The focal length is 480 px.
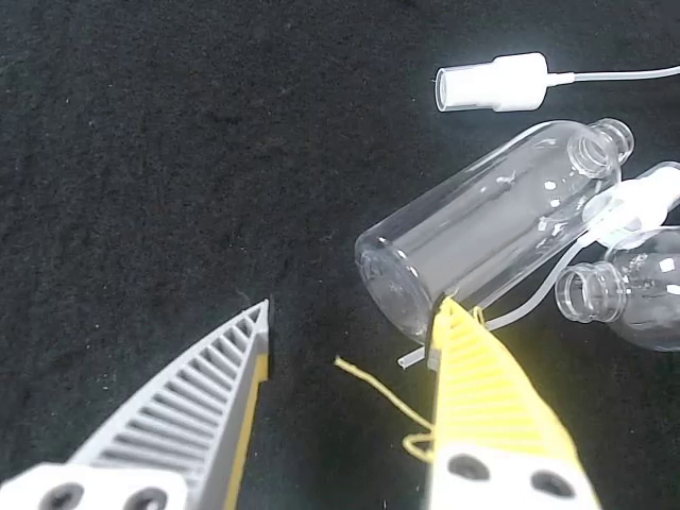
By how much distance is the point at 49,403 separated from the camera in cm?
15.1

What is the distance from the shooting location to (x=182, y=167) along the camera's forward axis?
0.622 feet

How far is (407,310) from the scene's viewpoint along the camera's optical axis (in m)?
0.152

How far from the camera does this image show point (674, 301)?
146mm

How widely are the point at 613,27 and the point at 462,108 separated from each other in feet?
0.359

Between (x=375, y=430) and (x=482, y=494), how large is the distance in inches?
3.38

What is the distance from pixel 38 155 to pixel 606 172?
0.686ft

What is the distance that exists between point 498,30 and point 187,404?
227 mm

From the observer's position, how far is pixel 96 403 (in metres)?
0.152

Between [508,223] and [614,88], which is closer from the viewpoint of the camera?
[508,223]

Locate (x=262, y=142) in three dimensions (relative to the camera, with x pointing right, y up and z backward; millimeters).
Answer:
(-26, 43, -198)

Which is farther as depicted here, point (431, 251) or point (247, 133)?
point (247, 133)

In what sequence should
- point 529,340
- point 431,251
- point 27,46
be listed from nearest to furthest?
point 431,251 < point 529,340 < point 27,46

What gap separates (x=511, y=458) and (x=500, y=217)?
0.294 feet

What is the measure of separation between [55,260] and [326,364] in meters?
0.101

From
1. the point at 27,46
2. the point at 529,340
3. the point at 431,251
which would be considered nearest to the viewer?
the point at 431,251

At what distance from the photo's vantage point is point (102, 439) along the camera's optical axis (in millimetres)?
79

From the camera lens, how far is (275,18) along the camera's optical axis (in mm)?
227

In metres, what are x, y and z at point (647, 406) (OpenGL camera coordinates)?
(0.109, -0.054, -0.165)

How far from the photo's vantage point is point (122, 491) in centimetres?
6.6

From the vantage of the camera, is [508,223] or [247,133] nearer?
[508,223]

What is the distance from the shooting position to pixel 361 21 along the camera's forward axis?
0.231m

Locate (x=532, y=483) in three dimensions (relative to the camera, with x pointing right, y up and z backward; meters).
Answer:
(0.032, -0.037, -0.075)
